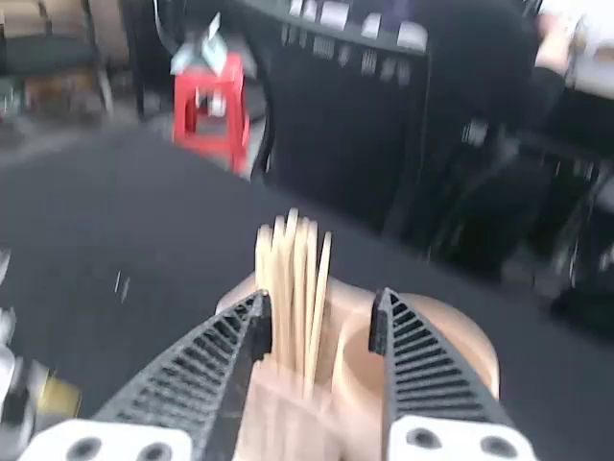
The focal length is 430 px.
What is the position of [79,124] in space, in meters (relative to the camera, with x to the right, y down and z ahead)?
(-0.871, -0.390, 1.715)

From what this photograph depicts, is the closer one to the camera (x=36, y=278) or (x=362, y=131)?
(x=36, y=278)

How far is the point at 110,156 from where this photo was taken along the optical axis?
60.4 cm

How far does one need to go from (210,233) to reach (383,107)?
340 millimetres

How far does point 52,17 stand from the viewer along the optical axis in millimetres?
1595

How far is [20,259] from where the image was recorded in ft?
1.527

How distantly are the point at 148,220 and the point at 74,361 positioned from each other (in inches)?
7.25

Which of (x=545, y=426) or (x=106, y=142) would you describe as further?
(x=106, y=142)

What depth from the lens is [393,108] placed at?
662 millimetres

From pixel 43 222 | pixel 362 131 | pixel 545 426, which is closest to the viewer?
pixel 545 426

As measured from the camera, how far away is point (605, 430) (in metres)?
0.363

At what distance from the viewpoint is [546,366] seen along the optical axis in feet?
1.337

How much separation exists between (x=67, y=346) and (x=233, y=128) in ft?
3.726

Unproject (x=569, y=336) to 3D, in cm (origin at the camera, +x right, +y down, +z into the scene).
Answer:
(26.6, 11.2, 43.4)

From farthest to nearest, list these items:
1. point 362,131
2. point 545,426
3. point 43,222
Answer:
1. point 362,131
2. point 43,222
3. point 545,426

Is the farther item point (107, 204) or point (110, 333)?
point (107, 204)

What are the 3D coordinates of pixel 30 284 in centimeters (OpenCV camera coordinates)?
(-27.4, 6.1, 44.2)

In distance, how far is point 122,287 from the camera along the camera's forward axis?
1.464 ft

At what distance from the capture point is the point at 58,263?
1.522 feet

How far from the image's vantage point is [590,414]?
37.4 centimetres

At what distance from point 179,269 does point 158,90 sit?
1.499 m

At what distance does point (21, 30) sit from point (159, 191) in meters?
1.454

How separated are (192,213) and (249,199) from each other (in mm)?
74
